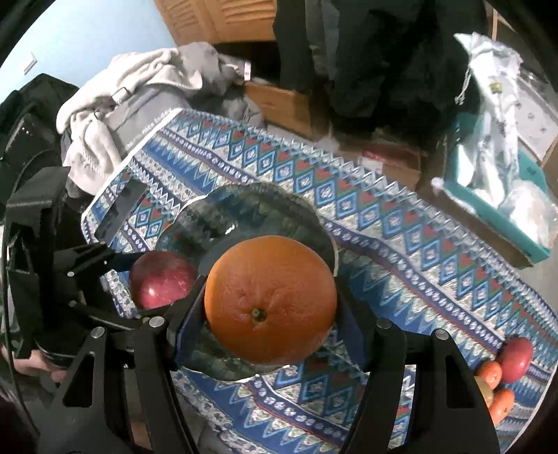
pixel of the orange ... 270,304
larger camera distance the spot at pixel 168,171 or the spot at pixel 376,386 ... spot at pixel 168,171
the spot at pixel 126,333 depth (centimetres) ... 6.5
